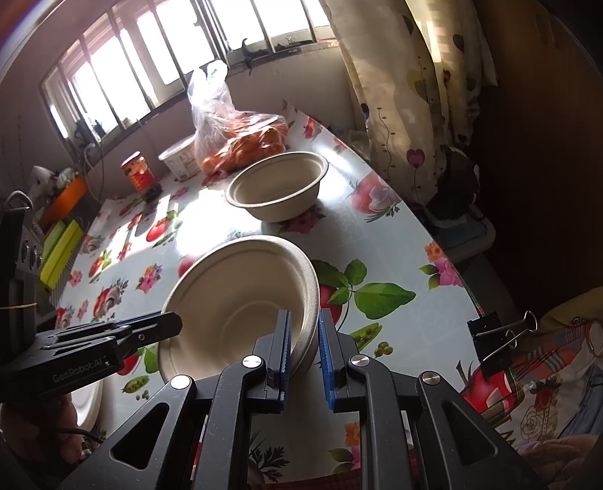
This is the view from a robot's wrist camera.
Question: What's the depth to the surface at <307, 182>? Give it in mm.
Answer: 308 mm

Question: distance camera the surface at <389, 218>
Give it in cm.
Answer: 24.2 cm

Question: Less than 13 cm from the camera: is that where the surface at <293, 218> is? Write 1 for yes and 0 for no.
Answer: 0

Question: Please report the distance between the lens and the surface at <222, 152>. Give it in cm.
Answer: 43.0 cm

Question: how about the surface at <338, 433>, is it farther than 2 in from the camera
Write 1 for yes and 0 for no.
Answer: 1

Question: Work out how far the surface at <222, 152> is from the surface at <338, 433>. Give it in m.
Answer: 0.495 m

